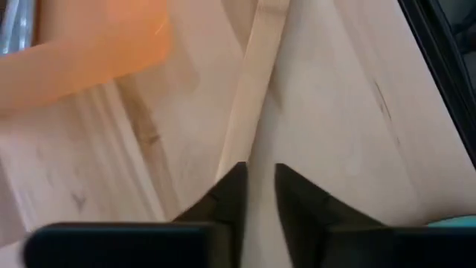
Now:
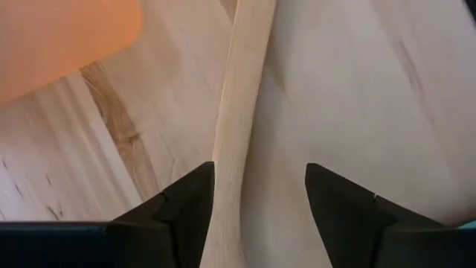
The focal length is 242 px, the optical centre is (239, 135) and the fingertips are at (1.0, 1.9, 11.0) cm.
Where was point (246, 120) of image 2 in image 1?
[251, 131]
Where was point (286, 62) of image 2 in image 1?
[284, 87]
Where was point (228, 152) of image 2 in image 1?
[233, 157]
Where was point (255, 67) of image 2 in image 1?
[260, 89]
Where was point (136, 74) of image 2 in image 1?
[161, 86]
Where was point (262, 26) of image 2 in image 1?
[267, 58]
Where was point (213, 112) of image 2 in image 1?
[223, 123]
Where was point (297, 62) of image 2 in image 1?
[293, 88]
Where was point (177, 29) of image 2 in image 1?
[197, 54]
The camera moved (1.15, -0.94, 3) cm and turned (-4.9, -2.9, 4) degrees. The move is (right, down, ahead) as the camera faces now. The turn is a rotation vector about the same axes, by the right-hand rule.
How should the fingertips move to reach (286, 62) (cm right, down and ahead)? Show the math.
In image 1: (284, 87)
Lens distortion: small
Without the rotation = (284, 87) rotated by (4.9, 2.9, -4) degrees = (294, 61)
Disparity in x = 294 - 286 = 8 px, too small to triangulate
Depth ≈ 14.9 cm
Right of the camera = (x - centre x) · depth / focal length = (286 - 239) · 14.9 / 242 = 2.9 cm
Down from the camera = (y - centre y) · depth / focal length = (62 - 135) · 14.9 / 242 = -4.5 cm
From the fingertips = (right, down, depth) - fingertips = (2.9, -4.5, 14.9) - (1.0, 1.9, 11.0) = (1.9, -6.4, 3.9) cm
If I closed now, would that point be between the fingertips? no
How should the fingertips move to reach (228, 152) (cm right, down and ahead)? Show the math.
In image 1: (233, 157)
Lens distortion: small
Without the rotation = (233, 157) rotated by (4.9, 2.9, -4) degrees = (246, 136)
Disparity in x = 246 - 228 = 18 px
Pixels from centre = 246 - 239 = 7 px
Depth = (focal length · move right - pixels from centre · move ahead) / disparity = (242 · 1.15 - 7 · 3) / 18 = (278.3 - 21) / 18 = 257.3 / 18 = 14.3 cm
Right of the camera = (x - centre x) · depth / focal length = (228 - 239) · 14.3 / 242 = -0.7 cm
Down from the camera = (y - centre y) · depth / focal length = (152 - 135) · 14.3 / 242 = 1.0 cm
From the fingertips = (right, down, depth) - fingertips = (-0.7, 1.0, 14.3) - (1.0, 1.9, 11.0) = (-1.7, -0.9, 3.3) cm
If I closed now, would that point be between the fingertips? no
